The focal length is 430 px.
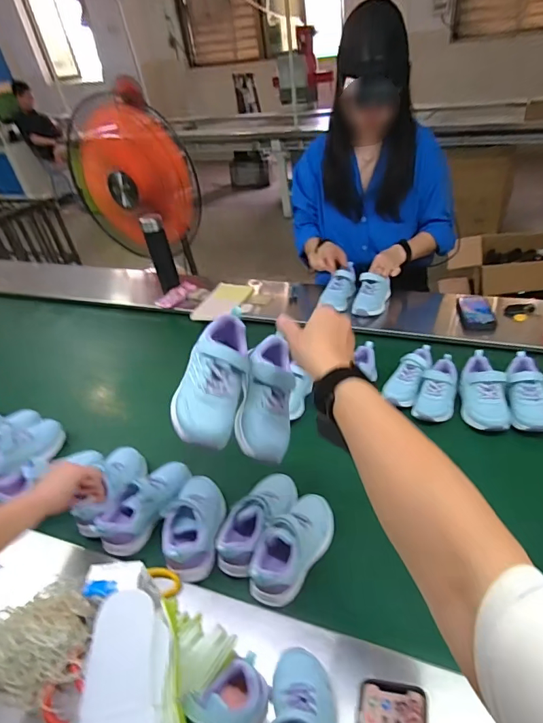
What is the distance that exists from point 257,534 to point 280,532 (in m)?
0.04

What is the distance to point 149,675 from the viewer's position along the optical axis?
341mm

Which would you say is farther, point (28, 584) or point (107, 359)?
point (107, 359)

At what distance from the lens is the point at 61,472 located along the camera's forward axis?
2.211ft

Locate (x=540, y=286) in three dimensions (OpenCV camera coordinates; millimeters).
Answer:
(1314, -342, 2092)

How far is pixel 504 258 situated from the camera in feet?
7.78

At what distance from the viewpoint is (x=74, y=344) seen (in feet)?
4.76

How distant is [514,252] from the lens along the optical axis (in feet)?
7.71

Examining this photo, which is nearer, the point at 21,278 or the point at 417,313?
the point at 417,313

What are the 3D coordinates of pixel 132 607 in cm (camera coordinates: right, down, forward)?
(-13.3, 23.5, 37.7)

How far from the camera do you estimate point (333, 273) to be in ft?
4.19

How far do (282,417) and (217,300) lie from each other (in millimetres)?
876

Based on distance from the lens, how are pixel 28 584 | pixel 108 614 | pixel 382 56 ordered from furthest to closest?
1. pixel 382 56
2. pixel 28 584
3. pixel 108 614

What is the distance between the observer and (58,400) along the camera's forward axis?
141.2 cm

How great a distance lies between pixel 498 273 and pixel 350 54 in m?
1.39

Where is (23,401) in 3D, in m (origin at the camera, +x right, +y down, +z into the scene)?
(-0.743, 0.144, 1.362)

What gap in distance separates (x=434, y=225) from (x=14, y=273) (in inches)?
65.27

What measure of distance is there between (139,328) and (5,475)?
0.74 m

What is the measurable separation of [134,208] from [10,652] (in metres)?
1.49

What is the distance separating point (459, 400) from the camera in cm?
87.1

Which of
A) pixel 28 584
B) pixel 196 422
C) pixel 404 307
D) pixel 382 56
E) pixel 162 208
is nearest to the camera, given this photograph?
pixel 196 422

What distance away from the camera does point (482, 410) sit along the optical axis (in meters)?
0.81
